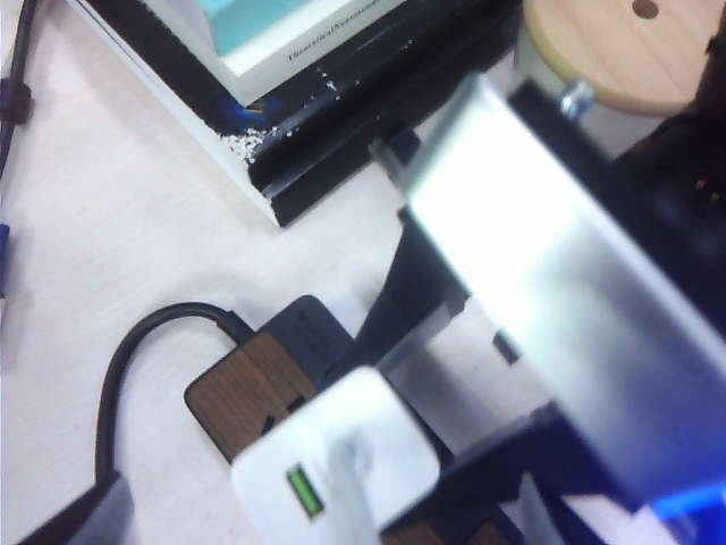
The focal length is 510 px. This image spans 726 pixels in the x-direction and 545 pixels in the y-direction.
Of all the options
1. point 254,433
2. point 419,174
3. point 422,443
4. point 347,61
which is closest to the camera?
point 419,174

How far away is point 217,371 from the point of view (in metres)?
0.221

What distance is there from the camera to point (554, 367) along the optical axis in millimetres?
84

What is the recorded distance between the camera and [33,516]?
0.229 metres

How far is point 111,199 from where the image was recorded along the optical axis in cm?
28.0

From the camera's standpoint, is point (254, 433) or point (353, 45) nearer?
point (254, 433)

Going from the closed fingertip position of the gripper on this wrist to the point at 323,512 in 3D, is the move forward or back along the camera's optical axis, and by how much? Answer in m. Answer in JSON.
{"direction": "forward", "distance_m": 0.032}

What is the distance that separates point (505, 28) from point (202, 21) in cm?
18.4

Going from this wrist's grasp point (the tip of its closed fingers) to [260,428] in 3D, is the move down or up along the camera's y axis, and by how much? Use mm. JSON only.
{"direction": "down", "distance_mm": 26}

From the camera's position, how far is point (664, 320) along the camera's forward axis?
0.235ft

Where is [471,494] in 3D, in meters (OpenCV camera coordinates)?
(0.029, 0.065, 0.152)

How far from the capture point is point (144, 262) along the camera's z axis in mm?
269

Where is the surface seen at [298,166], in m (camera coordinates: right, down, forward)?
(-0.037, -0.054, 0.257)

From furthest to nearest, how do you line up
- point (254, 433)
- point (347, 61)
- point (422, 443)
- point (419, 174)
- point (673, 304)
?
point (347, 61)
point (254, 433)
point (422, 443)
point (419, 174)
point (673, 304)

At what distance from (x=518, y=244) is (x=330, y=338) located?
0.509ft

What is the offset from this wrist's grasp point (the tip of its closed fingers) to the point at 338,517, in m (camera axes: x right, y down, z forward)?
(0.001, 0.022, 0.032)

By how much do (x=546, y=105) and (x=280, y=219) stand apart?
0.200 meters

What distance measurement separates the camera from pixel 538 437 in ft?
0.464

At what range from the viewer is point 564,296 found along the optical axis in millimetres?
80

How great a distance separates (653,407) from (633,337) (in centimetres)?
1.1

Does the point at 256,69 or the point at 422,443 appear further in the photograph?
the point at 256,69

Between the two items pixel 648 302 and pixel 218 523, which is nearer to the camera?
pixel 648 302

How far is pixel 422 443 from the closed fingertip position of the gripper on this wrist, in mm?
43

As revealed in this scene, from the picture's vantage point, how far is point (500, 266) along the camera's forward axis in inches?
3.35

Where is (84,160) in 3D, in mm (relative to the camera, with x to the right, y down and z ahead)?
(-160, -63, 287)

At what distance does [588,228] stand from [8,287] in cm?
28.6

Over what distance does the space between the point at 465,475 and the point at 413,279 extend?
0.060 meters
